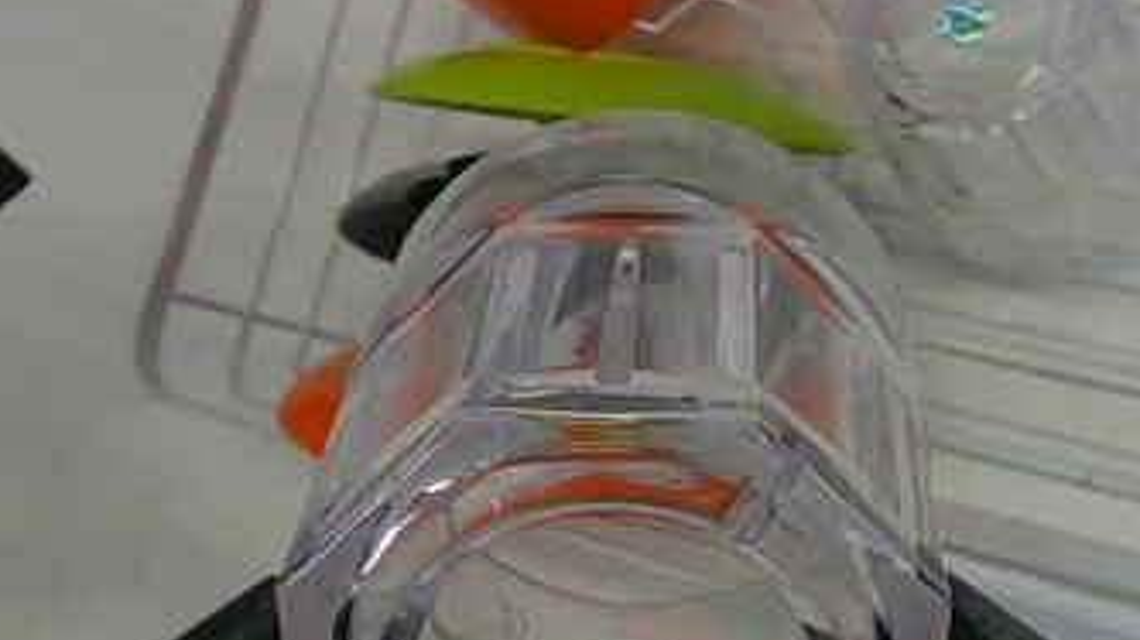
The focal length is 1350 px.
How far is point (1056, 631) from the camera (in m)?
0.405
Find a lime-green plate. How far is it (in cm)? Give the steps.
Location: (542, 83)
Edge pixels: (402, 65), (823, 116)
Size in pixels = √((823 − 402)² + (116 − 65)²) = 424 px
True size ≈ 12.1 cm
Depth = focal length × true size ÷ size in pixels = 1350 × 12.1 ÷ 424 = 38.5 cm
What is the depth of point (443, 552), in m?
0.117
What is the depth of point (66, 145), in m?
0.658
